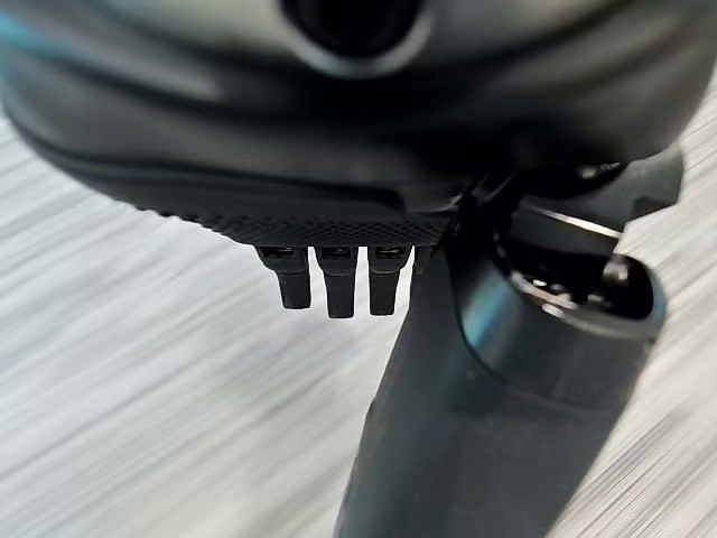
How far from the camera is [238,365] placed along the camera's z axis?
0.387 m

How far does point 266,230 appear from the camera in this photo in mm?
81

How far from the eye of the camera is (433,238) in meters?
0.082

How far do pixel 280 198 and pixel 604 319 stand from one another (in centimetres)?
5.8

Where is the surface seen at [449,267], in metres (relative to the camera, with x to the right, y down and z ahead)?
(0.014, -0.003, 0.065)

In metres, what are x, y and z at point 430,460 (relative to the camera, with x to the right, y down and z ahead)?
(0.012, 0.039, 0.074)

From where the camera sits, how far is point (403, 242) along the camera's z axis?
91 millimetres

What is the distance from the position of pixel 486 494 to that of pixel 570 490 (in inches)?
1.27

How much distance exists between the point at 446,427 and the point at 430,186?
47 millimetres

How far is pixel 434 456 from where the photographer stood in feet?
0.239

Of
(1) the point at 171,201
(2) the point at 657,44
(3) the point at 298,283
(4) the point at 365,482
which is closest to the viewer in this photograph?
(2) the point at 657,44

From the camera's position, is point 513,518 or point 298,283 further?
point 298,283

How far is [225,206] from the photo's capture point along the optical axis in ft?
0.224

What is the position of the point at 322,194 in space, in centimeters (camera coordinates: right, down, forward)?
(-1.0, -1.6, 6.3)

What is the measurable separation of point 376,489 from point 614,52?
0.340ft

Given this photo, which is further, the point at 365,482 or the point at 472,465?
the point at 365,482

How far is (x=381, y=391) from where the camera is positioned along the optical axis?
0.097 metres

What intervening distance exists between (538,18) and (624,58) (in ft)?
0.044

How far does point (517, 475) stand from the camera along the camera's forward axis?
0.221 feet

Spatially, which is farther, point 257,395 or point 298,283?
point 257,395

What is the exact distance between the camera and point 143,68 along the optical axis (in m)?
0.046

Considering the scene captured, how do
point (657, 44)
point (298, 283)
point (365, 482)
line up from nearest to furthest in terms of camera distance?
1. point (657, 44)
2. point (365, 482)
3. point (298, 283)

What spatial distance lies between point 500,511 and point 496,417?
0.098 ft
